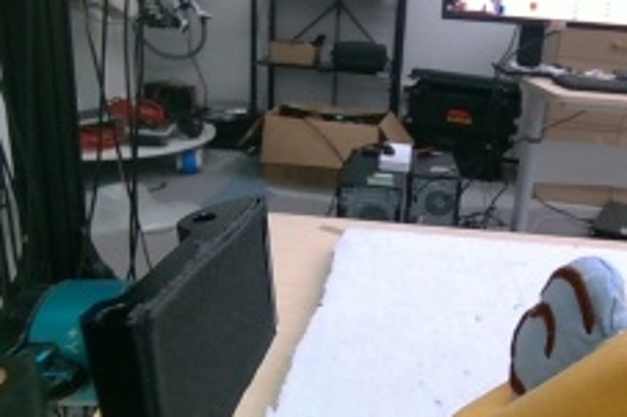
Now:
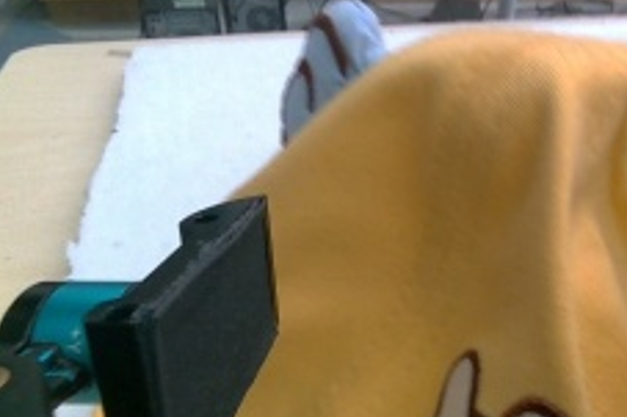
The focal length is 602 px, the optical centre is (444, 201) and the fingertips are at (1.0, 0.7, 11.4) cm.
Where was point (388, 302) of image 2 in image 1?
out of view
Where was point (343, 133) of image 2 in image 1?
[593, 397]
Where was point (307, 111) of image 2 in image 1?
[545, 357]
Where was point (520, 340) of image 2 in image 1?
out of view
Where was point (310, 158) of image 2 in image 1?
[555, 413]
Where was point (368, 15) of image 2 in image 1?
[617, 277]
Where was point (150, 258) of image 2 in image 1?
out of view
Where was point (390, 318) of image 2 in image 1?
out of view
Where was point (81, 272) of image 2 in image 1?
out of view
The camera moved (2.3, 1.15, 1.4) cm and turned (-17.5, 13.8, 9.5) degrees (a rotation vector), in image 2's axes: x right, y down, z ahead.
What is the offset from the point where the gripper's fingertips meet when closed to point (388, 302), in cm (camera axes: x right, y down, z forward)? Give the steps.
Match in image 1: out of view, so can't triangulate
Depth by eye ≈ 12.6 cm
Right of the camera = (x - centre x) × depth / focal length = (388 - 444) × 12.6 / 602 = -1.2 cm
Down from the camera = (y - centre y) × depth / focal length = (302 - 201) × 12.6 / 602 = 2.1 cm
Offset = (right, down, depth) - fingertips = (-1.2, 2.1, 12.6) - (1.0, 0.7, 11.4) = (-2.2, 1.4, 1.2) cm
Between the fingers? maybe
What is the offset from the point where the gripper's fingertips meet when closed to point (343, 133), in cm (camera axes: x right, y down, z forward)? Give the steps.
Match in image 1: (593, 397)
Lens distortion: small
Without the rotation = (593, 397) rotated by (17.5, -13.8, -9.5) degrees = (455, 190)
Shift in x = 455 - 343 = 112 px
Pixels from centre = 455 - 444 = 11 px
Depth = (focal length × move right - pixels from centre × move ahead) / shift = (602 × 2.3 - 11 × 1.4) / 112 = (1384.6 - 15.4) / 112 = 1369.2 / 112 = 12.2 cm
Right of the camera = (x - centre x) × depth / focal length = (343 - 444) × 12.2 / 602 = -2.0 cm
Down from the camera = (y - centre y) × depth / focal length = (133 - 201) × 12.2 / 602 = -1.4 cm
Offset = (right, down, depth) - fingertips = (-2.0, -1.4, 12.2) - (1.0, 0.7, 11.4) = (-3.0, -2.1, 0.8) cm
Between the fingers? maybe
